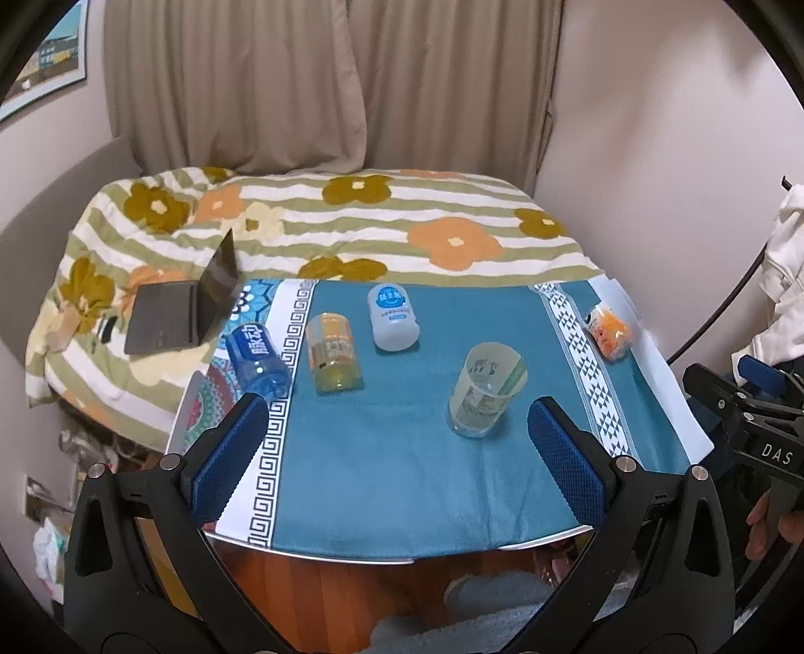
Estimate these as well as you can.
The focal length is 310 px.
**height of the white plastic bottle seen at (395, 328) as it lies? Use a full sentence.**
As it sits, the white plastic bottle seen at (395, 328) is 2.4 inches tall.

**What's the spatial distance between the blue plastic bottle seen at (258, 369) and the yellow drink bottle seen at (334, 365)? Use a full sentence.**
Measured point to point, the blue plastic bottle seen at (258, 369) and the yellow drink bottle seen at (334, 365) are 3.4 inches apart.

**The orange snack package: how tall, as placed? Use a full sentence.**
In this pose, the height of the orange snack package is 2.3 inches.

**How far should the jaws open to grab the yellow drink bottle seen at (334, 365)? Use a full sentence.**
From the image, the width of the yellow drink bottle seen at (334, 365) is estimated at 2.2 inches.

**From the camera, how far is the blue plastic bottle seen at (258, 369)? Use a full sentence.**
The camera is separated from the blue plastic bottle seen at (258, 369) by 12.4 inches.

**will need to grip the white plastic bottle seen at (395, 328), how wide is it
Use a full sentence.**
The true width of the white plastic bottle seen at (395, 328) is 2.2 inches.

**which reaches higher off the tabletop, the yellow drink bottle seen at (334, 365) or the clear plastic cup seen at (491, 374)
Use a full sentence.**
Of the yellow drink bottle seen at (334, 365) and the clear plastic cup seen at (491, 374), the clear plastic cup is taller.

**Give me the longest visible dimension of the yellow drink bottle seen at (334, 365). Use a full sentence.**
Based on the photo, the length of the yellow drink bottle seen at (334, 365) is estimated at 3.8 inches.

